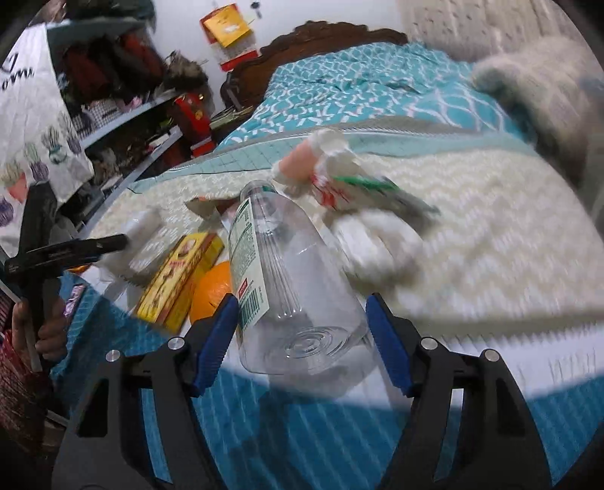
Question: Which is closest to the camera between the point at [220, 232] and the point at [361, 122]?
Answer: point at [220, 232]

Question: Which has the larger depth value, the point at [452, 278] or the point at [349, 105]?
Answer: point at [349, 105]

Question: Estimate how far from the lens the point at [366, 95] is. Answer in m. Digits only.
Answer: 0.726

Question: Say the depth of the point at [159, 253]. Answer in m. Digits only.
Answer: 0.300

Question: is the point at [345, 63] closer than 3 metres to the camera
Answer: yes

Question: Could you tell me how far apart the point at [366, 95] and the point at [345, 63] really are? Answer in m. Digits only.
Answer: 1.002

